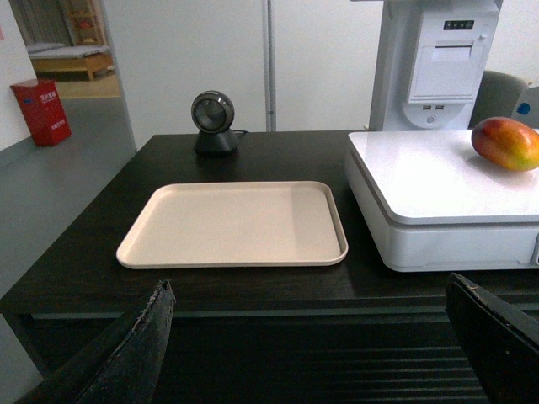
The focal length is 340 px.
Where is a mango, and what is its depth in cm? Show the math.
Location: (505, 143)
Edge pixels: (498, 165), (516, 120)
Apparent size = √((516 − 498)² + (165 − 120)²) = 48 px
Actual size ≈ 6.5 cm
Distance = focal length × actual size ÷ apparent size = 340 × 6.5 ÷ 48 = 46.0 cm
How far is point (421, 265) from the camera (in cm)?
38.2
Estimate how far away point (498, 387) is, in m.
0.080
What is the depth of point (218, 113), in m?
0.719
